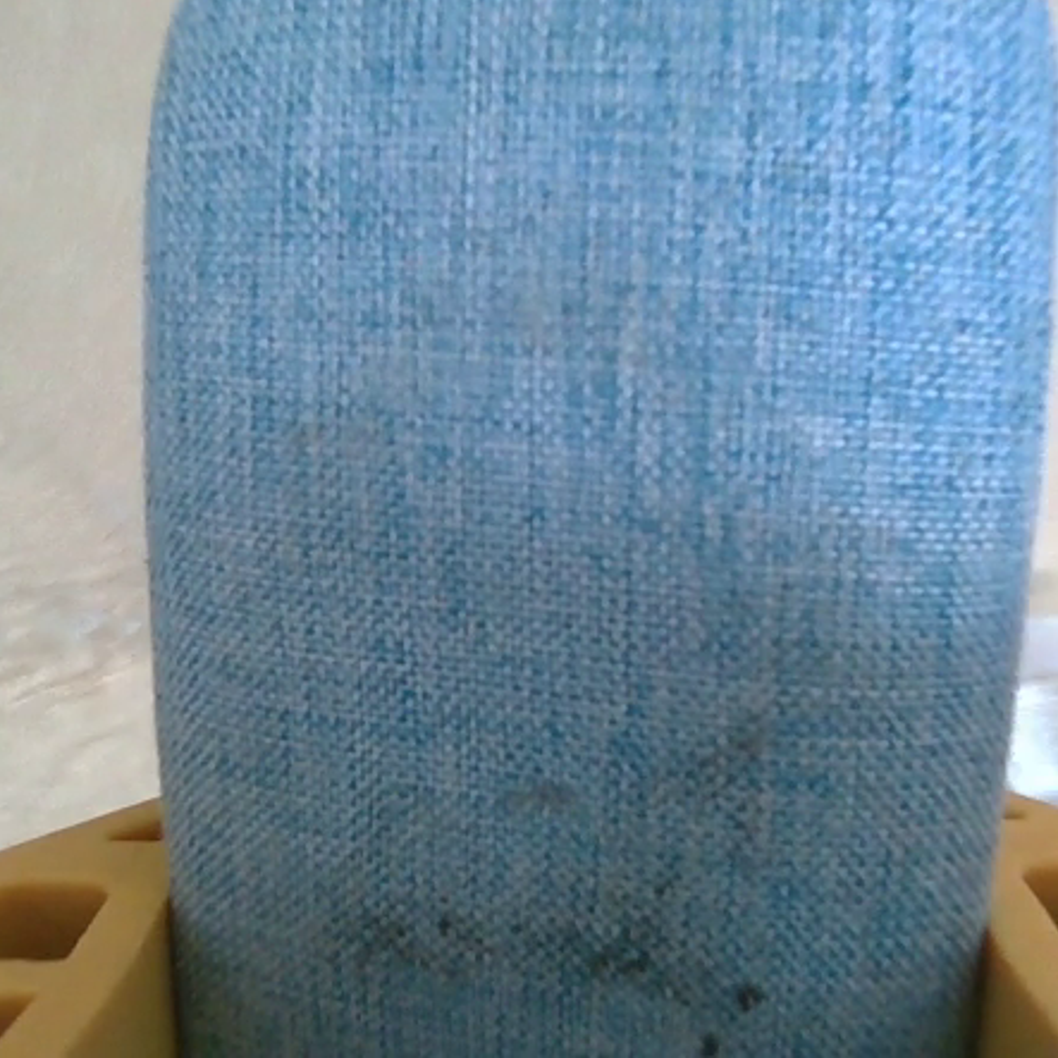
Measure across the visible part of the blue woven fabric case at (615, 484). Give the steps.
True span ≈ 6.1 cm
Endpoints: (146, 484), (1037, 484)
Span in pixels = 1037 - 146 = 891 px
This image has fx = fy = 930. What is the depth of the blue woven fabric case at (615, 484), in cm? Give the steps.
Distance from the camera = focal length * true span / span in pixels = 930 * 6.1 / 891 = 6.4 cm
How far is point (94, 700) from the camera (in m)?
0.20
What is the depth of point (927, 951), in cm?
6.2
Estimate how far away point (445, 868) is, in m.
0.06
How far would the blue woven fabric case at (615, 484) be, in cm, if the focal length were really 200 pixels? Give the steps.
Distance from the camera = focal length * true span / span in pixels = 200 * 6.1 / 891 = 1.4 cm
